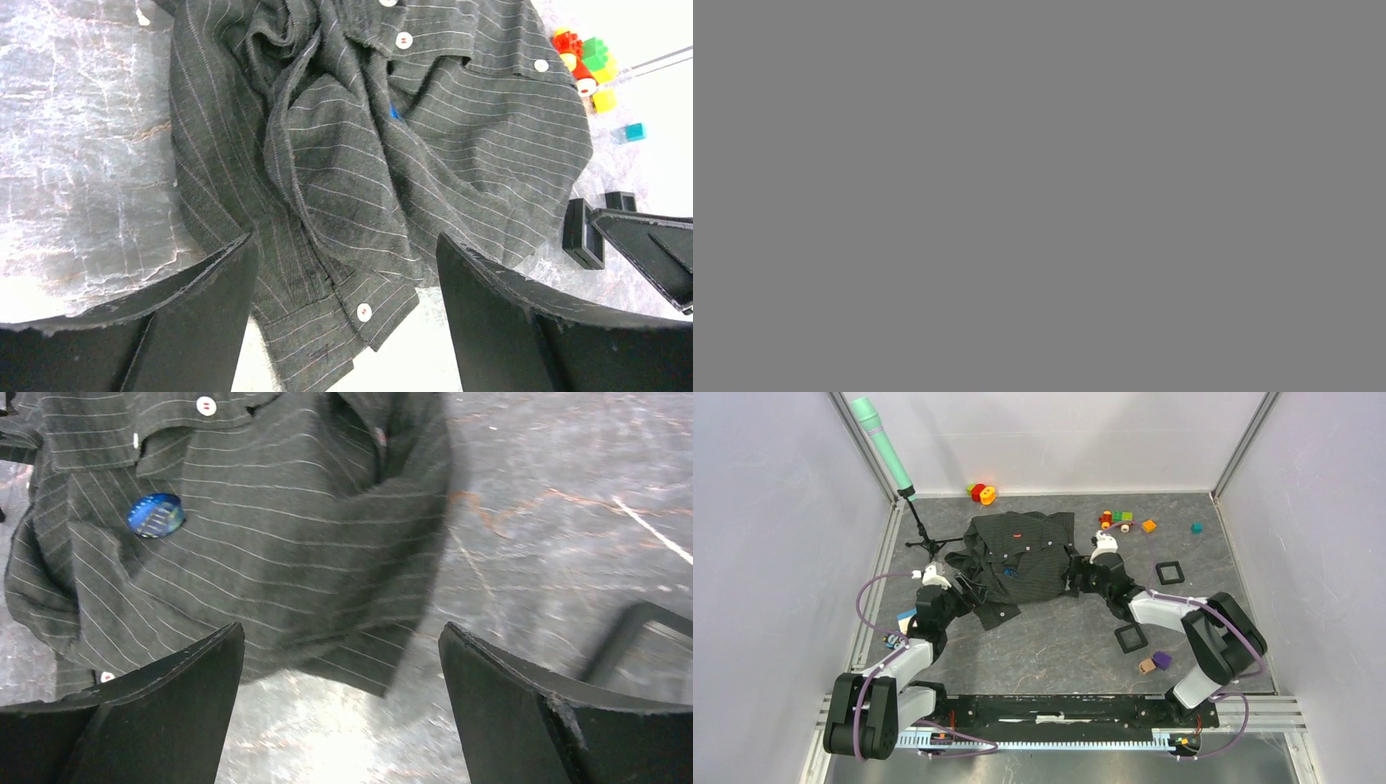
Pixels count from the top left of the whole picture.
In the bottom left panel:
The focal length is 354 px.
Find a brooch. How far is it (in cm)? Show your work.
Pixel: (155, 514)
Edges: (128, 524), (182, 507)
Apparent size = sqrt((182 - 128)^2 + (524 - 507)^2) = 57 px
Real size ≈ 4.2 cm
Distance from the camera = focal length * real size / apparent size = 354 * 4.2 / 57 = 26.1 cm
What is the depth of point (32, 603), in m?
0.25
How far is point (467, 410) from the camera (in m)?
0.21
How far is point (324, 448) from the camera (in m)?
0.16
